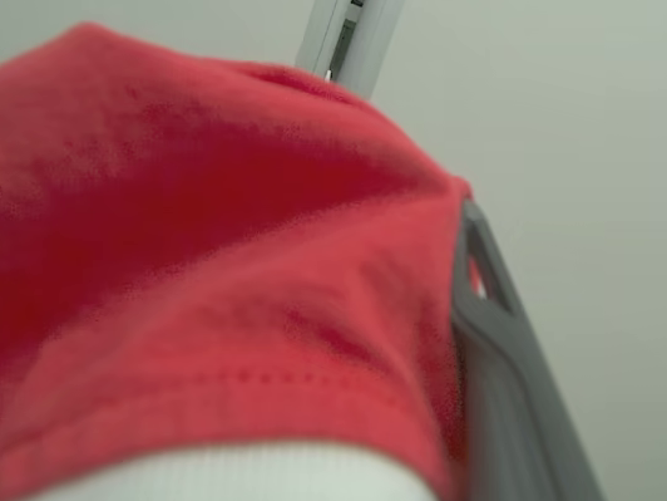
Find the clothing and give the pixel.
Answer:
(82, 278)

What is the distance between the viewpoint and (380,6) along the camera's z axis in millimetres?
569

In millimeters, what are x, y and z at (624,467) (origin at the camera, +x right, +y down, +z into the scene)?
(406, 307, 837)

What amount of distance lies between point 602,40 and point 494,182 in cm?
19.7

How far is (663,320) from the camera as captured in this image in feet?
2.52

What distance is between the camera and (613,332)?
0.76 metres

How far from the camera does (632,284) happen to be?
2.425ft

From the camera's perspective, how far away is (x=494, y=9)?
587 mm

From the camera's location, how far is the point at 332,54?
0.58m

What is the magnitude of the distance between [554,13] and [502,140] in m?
0.14

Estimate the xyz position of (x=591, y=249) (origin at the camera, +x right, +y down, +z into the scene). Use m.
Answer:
(0.310, 0.001, 0.711)

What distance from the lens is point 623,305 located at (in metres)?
0.75

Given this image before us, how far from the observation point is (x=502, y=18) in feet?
1.94
